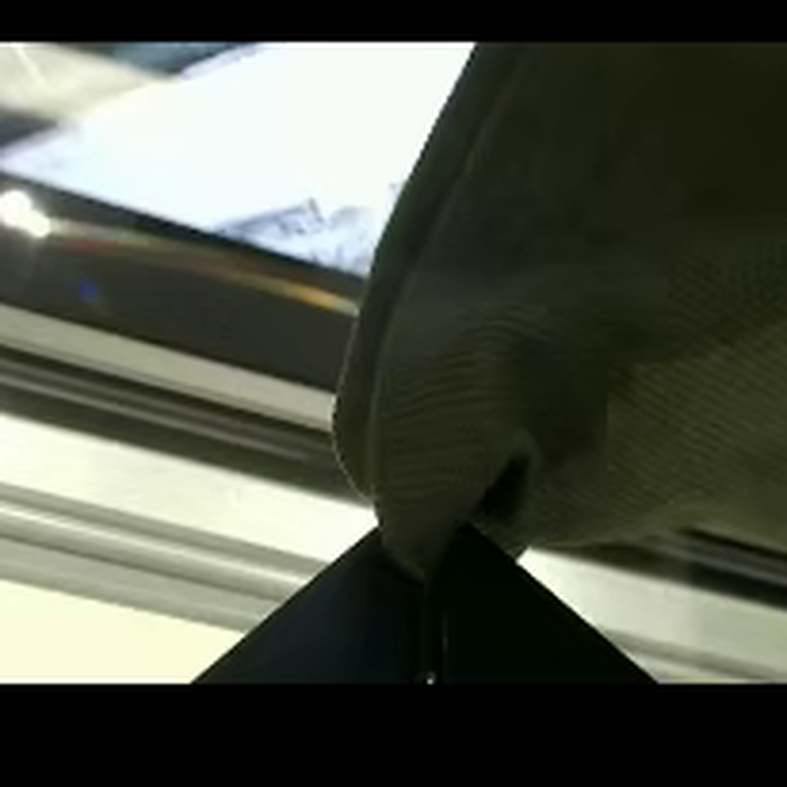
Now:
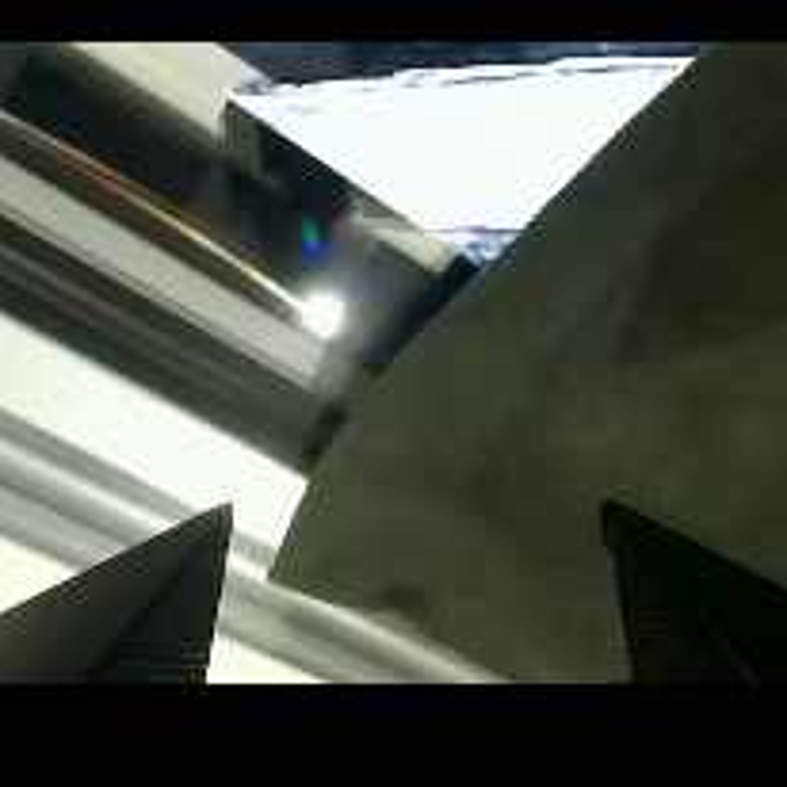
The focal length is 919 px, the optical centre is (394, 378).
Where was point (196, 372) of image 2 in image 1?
[82, 400]
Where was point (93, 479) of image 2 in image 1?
[38, 513]
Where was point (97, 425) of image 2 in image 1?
[21, 466]
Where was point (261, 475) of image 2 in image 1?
[173, 478]
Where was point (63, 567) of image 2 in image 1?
[43, 595]
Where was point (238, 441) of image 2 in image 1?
[141, 452]
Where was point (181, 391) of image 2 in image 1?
[76, 420]
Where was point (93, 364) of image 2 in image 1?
out of view
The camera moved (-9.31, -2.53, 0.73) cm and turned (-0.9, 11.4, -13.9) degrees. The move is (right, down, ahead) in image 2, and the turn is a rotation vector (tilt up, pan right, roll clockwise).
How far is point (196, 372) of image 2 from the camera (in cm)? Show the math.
Match in image 1: (82, 400)
Lens distortion: small
Without the rotation = (82, 400) rotated by (0.9, -11.4, 13.9) degrees = (-132, 281)
Parallax in x = -132 - 196 = -328 px
Pixels from centre = -132 - 394 = -526 px
Depth = (focal length * move right - pixels from centre * move ahead) / parallax = (919 * (-9.31) - (-526) * 0.73) / (-328) = (-8555.89 - (-383.98)) / (-328) = -8171.91 / (-328) = 24.9 cm
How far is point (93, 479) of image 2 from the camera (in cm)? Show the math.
Match in image 1: (38, 513)
Lens distortion: small
Without the rotation = (38, 513) rotated by (0.9, -11.4, 13.9) degrees = (-215, 390)
Parallax in x = -215 - 93 = -308 px
Pixels from centre = -215 - 394 = -609 px
Depth = (focal length * move right - pixels from centre * move ahead) / parallax = (919 * (-9.31) - (-609) * 0.73) / (-308) = (-8555.89 - (-444.57)) / (-308) = -8111.32 / (-308) = 26.3 cm
